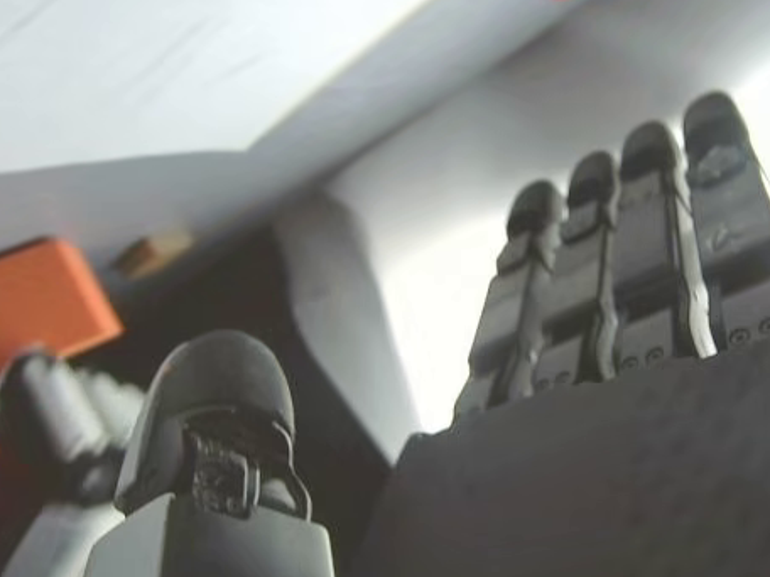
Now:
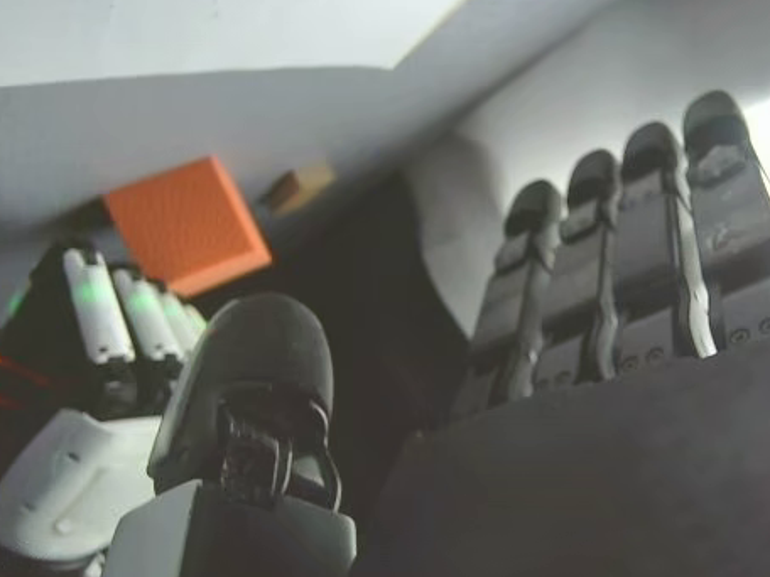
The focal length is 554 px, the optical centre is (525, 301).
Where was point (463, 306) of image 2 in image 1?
[334, 362]
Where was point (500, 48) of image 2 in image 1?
[357, 124]
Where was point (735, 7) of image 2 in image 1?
[564, 95]
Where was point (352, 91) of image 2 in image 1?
[206, 168]
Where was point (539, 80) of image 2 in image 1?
[400, 148]
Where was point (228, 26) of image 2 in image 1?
[71, 130]
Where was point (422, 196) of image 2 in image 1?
[291, 253]
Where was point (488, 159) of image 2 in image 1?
[355, 218]
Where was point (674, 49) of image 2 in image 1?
[517, 128]
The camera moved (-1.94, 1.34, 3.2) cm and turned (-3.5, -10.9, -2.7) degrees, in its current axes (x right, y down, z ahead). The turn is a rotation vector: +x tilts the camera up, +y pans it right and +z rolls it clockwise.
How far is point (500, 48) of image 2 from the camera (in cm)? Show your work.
In image 1: (357, 124)
Lens distortion: small
Corrected for the turn = (357, 124) rotated by (3.5, 10.9, 2.7) degrees = (474, 88)
Parallax in y = 88 - 48 = 40 px
Pixels from centre = 88 - 301 = -213 px
Depth = (focal length × move down - pixels from centre × move ahead) / parallax = (554 × 1.34 - (-213) × 3.2) / 40 = (742.36 - (-681.6)) / 40 = 1423.96 / 40 = 35.6 cm
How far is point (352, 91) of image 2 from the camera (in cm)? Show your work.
In image 1: (206, 168)
Lens distortion: small
Corrected for the turn = (206, 168) rotated by (3.5, 10.9, 2.7) degrees = (337, 133)
Parallax in y = 133 - 91 = 42 px
Pixels from centre = 133 - 301 = -168 px
Depth = (focal length × move down - pixels from centre × move ahead) / parallax = (554 × 1.34 - (-168) × 3.2) / 42 = (742.36 - (-537.6)) / 42 = 1279.96 / 42 = 30.5 cm
